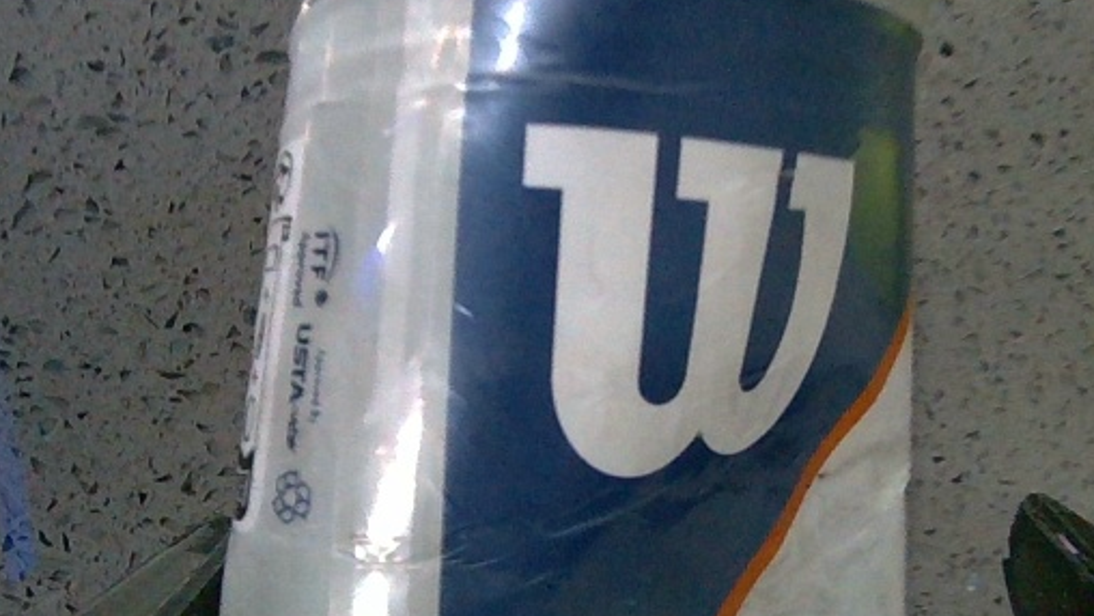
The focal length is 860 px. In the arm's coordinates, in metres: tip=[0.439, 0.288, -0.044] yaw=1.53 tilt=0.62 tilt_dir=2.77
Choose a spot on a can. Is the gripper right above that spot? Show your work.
Can: at (567, 561)
Going straight down, the gripper lands at: (628, 515)
Error right in the picture ≈ -0.014 m
Error up in the picture ≈ 0.001 m
Picture right, in the arm's axes = (cos(yaw), sin(yaw)) = (cos(1.53), sin(1.53)) = (0.041, 0.999)
Picture up, in the arm's axes = (-sin(yaw), cos(yaw)) = (-0.999, 0.041)
Move = error right · picture right + error up · picture up = -0.014 · (0.041, 0.999) + 0.001 · (-0.999, 0.041) = (-0.002, -0.014) m
New position = tip + move = (0.439, 0.288) + (-0.002, -0.014) = (0.437, 0.274) m
Length of the move = √((-0.002)² + (-0.014)²) = 0.014 m
Lined up (within 0.02 m)? 0.014 < 0.02, so yes
